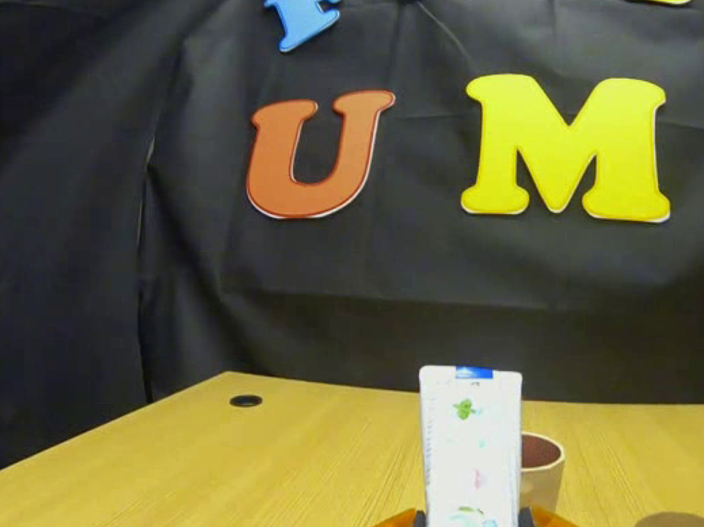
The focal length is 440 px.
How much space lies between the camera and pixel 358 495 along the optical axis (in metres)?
0.350

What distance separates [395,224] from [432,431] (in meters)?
0.588

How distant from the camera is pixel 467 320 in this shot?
2.080 ft

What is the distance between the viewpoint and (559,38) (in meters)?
0.624

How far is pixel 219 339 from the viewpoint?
80.5 cm

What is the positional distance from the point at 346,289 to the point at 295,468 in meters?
0.364

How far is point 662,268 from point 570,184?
20.3cm

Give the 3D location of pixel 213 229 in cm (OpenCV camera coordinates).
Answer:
(-27.1, -8.2, 81.6)

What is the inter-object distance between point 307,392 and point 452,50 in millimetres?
721

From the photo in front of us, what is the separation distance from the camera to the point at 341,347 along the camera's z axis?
0.714m

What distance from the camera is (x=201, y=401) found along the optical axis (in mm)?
613

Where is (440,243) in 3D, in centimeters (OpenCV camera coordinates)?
(13.5, -3.7, 66.4)

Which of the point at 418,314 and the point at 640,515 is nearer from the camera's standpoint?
the point at 640,515

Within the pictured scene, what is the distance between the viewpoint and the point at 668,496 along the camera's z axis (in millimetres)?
270

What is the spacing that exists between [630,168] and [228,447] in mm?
708

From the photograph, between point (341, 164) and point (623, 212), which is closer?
point (623, 212)

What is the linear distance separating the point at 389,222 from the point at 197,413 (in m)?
0.442

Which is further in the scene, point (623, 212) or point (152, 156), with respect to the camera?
point (152, 156)

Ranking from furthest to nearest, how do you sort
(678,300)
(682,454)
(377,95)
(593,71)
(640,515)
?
(377,95), (593,71), (678,300), (682,454), (640,515)

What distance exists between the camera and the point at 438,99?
0.702 m

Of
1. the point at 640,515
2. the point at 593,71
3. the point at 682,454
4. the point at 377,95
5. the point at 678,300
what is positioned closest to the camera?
the point at 640,515

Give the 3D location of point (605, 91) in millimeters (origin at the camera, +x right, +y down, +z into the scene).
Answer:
(383, -349, 581)

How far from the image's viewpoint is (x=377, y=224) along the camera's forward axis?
0.709 metres
